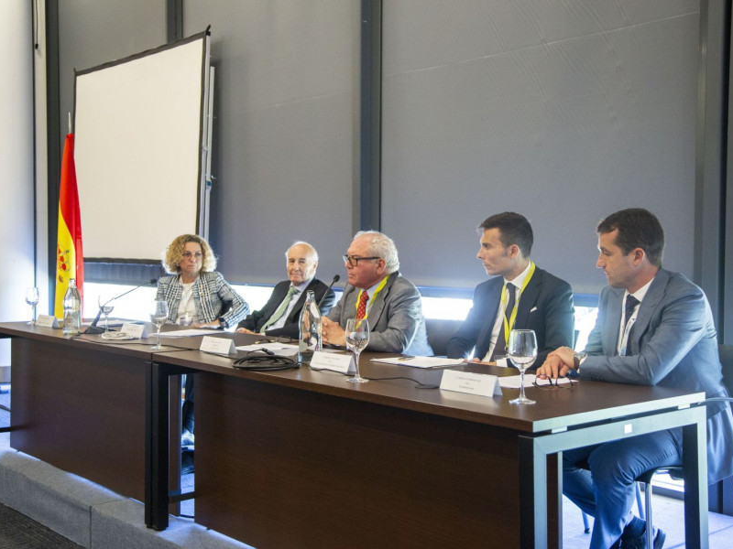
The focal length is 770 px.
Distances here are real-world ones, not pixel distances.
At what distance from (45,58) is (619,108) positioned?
18.3 ft

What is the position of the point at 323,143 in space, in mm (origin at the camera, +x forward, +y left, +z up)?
(4746, 262, 807)

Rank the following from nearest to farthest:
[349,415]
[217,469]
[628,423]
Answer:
[628,423] < [349,415] < [217,469]

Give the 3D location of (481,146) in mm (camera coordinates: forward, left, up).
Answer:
(3930, -584, 650)

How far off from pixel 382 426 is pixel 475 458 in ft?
1.05

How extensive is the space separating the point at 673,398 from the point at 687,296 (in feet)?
1.62

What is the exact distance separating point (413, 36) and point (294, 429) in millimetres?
2672

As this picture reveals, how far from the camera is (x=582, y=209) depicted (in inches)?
139

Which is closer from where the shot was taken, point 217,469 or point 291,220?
point 217,469

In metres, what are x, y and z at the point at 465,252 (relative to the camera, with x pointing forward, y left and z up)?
(4.02, -0.52, 0.12)

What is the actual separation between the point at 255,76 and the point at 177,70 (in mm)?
618

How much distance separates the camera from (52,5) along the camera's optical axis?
23.3ft

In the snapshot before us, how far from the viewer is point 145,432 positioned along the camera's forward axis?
276cm

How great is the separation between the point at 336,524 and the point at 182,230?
11.7 ft

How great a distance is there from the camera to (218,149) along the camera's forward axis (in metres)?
5.55

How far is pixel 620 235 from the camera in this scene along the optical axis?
2382 mm

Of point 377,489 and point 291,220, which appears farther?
point 291,220

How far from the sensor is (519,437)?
1.60 metres

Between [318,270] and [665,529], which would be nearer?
[665,529]

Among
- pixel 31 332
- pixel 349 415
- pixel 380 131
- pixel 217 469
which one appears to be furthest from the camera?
pixel 380 131

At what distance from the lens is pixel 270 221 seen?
16.8 feet

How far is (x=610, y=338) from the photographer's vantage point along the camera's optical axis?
98.9 inches

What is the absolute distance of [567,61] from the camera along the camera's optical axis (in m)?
3.55
